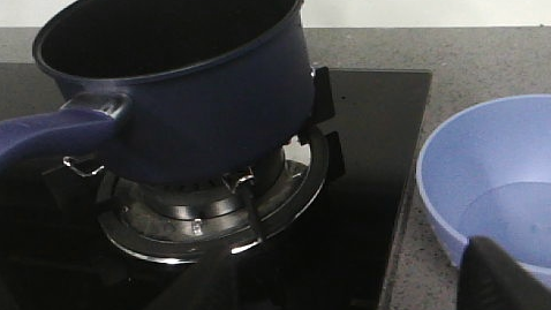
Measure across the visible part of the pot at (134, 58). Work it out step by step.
Physical size: about 16.0 cm
Edge pixels: (45, 72), (311, 72)
Size in pixels = 311 - 45 = 266 px
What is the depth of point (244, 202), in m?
0.37
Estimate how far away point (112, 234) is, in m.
0.40
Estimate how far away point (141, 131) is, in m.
0.32
